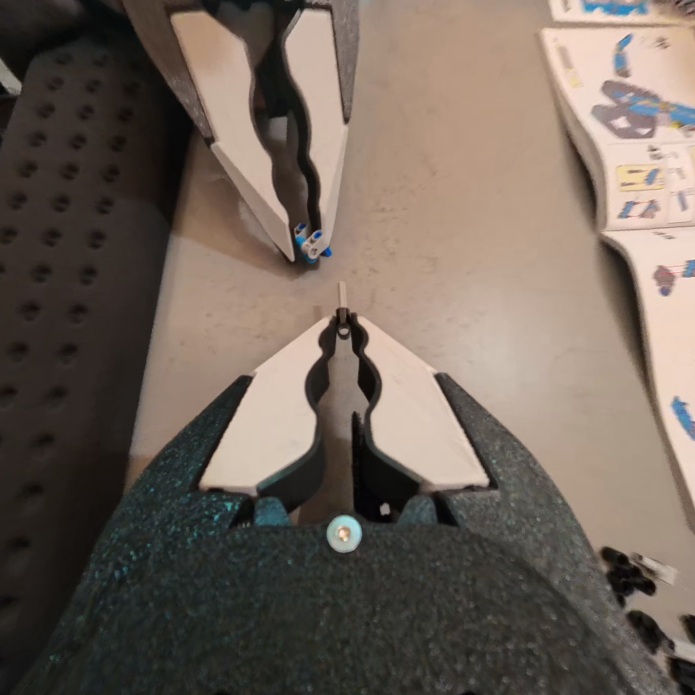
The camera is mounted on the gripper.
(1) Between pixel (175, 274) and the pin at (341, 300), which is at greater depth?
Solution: pixel (175, 274)
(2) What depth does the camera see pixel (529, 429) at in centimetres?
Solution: 17 centimetres
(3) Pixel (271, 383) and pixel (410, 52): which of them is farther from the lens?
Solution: pixel (410, 52)
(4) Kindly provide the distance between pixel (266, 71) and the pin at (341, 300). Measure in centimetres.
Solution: 12 centimetres
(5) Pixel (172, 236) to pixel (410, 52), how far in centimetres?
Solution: 23 centimetres
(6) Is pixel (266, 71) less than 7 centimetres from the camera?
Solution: no
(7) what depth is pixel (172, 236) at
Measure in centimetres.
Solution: 19 centimetres
